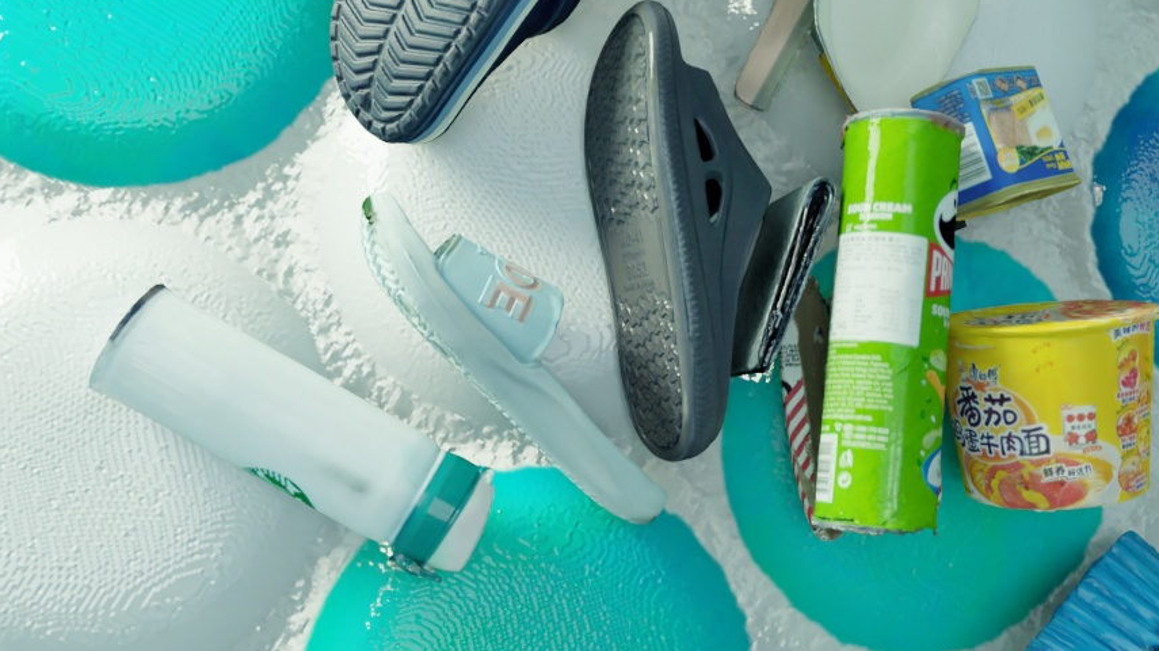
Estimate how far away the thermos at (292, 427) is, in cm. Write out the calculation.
Opposite edges: (113, 330), (481, 532)
True size across the line of sight ≈ 23.3 cm
Apparent size = √((481 − 113)² + (532 − 330)²) = 420 px
Focal length ≈ 1240 px
Distance = focal length × true size / apparent size = 1240 × 23.3 / 420 = 68.8 cm
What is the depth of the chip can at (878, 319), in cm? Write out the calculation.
Opposite edges: (899, 109), (875, 532)
True size across the line of sight ≈ 24.1 cm
Apparent size = √((899 − 875)² + (532 − 109)²) = 424 px
Distance = focal length × true size / apparent size = 1240 × 24.1 / 424 = 70.5 cm
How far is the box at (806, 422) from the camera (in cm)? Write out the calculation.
Opposite edges: (809, 276), (875, 536)
True size across the line of sight ≈ 16.2 cm
Apparent size = √((875 − 809)² + (536 − 276)²) = 268 px
Distance = focal length × true size / apparent size = 1240 × 16.2 / 268 = 75.0 cm
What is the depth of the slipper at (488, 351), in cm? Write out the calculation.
Opposite edges: (363, 199), (665, 497)
True size across the line of sight ≈ 24.2 cm
Apparent size = √((665 − 363)² + (497 − 199)²) = 424 px
Distance = focal length × true size / apparent size = 1240 × 24.2 / 424 = 70.8 cm
